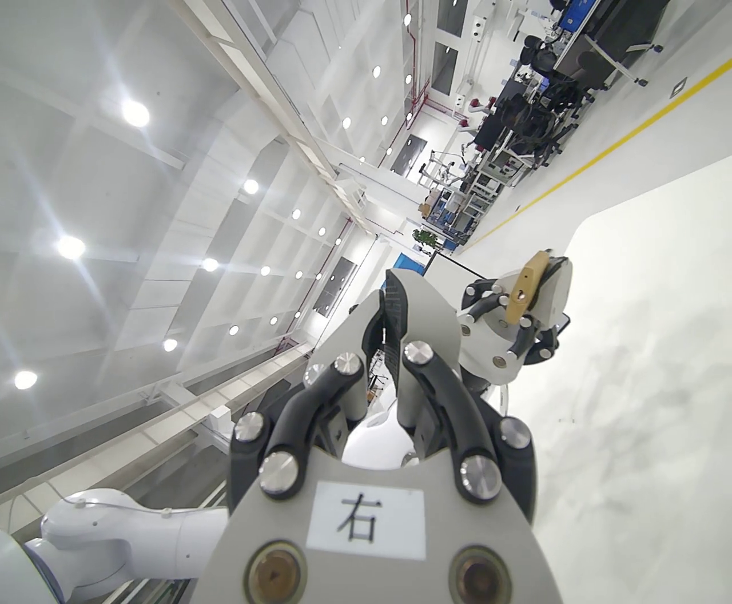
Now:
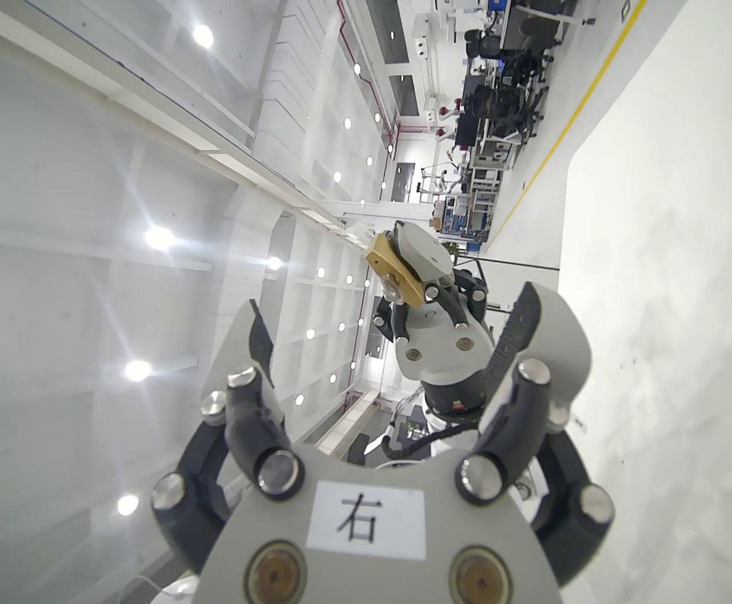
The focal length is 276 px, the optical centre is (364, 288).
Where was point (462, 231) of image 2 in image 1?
[446, 227]
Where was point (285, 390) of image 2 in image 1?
[221, 317]
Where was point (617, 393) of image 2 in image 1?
[541, 436]
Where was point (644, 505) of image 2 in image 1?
[533, 535]
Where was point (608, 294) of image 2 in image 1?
[566, 352]
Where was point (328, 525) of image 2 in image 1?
on the gripper
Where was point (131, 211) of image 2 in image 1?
[113, 72]
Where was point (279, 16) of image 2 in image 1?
out of view
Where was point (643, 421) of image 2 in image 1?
[556, 468]
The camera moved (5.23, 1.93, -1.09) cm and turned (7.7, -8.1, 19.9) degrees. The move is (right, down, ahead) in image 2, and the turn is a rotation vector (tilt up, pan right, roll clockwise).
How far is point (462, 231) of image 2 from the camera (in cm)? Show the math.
Match in image 1: (446, 227)
Lens distortion: small
With the camera's turn undone = (446, 227) rotated by (-7.7, 8.1, -19.9) degrees = (467, 231)
Shift in x = 467 - 462 = 5 px, too small to triangulate
Depth by eye: about 641.3 cm
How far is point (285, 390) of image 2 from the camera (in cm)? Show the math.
Match in image 1: (221, 317)
Lens distortion: small
With the camera's turn undone = (221, 317) rotated by (-7.7, 8.1, -19.9) degrees = (287, 392)
Shift in x = 287 - 285 = 2 px, too small to triangulate
Depth by eye: about 564.3 cm
